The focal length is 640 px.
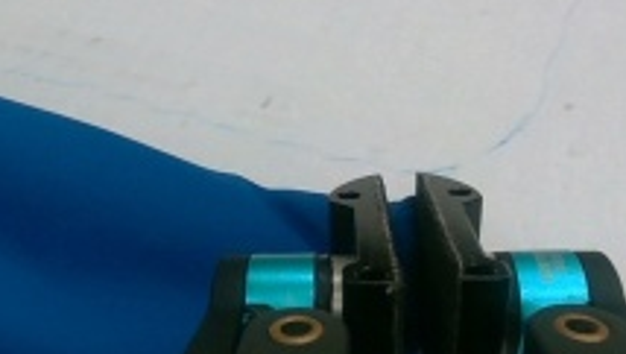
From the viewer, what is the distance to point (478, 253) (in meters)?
0.087

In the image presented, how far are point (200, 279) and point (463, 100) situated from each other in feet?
0.289

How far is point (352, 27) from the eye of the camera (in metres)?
0.209

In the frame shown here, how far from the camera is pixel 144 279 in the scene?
0.515 feet

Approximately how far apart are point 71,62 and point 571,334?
200 millimetres

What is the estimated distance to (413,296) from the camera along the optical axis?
0.341ft

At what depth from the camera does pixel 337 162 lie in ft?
0.575

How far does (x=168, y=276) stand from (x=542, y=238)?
9.1cm

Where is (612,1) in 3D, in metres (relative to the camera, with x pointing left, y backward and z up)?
(-0.091, -0.194, 0.053)

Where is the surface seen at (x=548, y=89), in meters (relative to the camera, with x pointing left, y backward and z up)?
(-0.066, -0.178, 0.024)

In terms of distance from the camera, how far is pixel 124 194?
0.532 ft

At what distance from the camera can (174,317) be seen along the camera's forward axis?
150 millimetres

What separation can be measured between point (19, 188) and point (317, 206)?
0.263 feet

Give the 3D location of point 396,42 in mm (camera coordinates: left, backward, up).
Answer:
(-26, -201, 41)

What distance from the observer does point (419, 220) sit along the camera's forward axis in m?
0.110

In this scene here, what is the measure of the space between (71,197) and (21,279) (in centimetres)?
2.4

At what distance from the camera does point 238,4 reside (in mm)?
228

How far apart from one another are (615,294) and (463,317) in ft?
0.068
